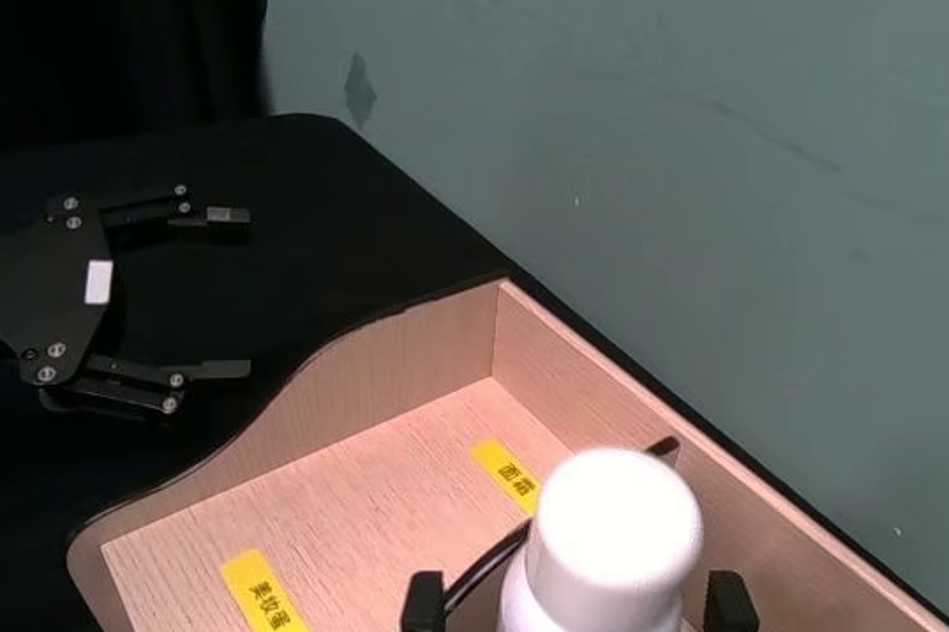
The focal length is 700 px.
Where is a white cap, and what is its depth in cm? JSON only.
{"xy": [612, 549], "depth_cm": 13.7}
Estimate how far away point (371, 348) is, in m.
0.27
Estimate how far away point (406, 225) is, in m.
0.60
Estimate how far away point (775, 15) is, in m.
0.33
